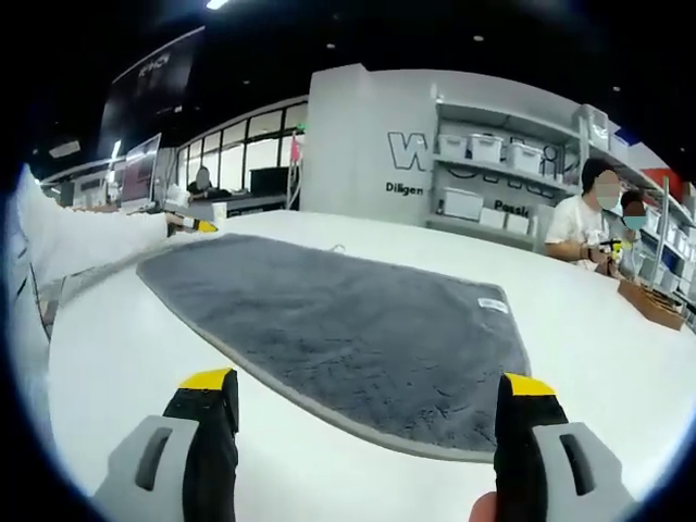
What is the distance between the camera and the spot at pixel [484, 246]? 77.2 cm
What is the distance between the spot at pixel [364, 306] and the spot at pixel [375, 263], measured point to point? 16.9 cm
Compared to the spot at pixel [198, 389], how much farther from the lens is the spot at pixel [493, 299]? 27.3 cm
